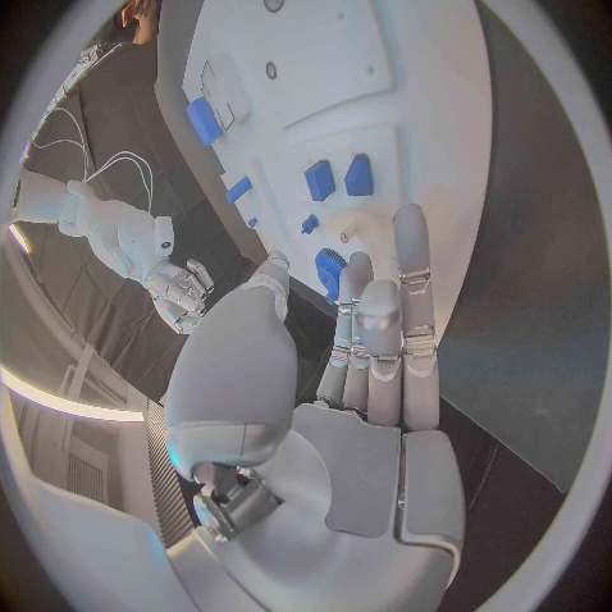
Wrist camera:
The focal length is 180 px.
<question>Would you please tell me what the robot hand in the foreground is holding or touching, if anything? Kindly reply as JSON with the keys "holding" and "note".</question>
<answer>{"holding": null, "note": "No object is clearly held; the fingers are extended close to a blue toothed part, and contact with it can't be confirmed."}</answer>
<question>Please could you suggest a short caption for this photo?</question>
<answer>Robot hand over a work surface</answer>
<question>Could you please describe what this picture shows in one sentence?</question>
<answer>A wide-angle wrist view shows a pale robotic hand reaching over a white surface with several small blue parts on it, while another robotic hand is visible to the left.</answer>
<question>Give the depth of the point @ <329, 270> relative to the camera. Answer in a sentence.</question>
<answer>The camera's distance to the point @ <329, 270> comes out to 8.5in.</answer>
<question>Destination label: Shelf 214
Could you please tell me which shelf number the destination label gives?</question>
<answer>The label gives shelf 214.</answer>
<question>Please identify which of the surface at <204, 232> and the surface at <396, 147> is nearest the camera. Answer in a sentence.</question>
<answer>Of the surface at <204, 232> and the surface at <396, 147>, the shallower in depth is the surface at <396, 147>.</answer>
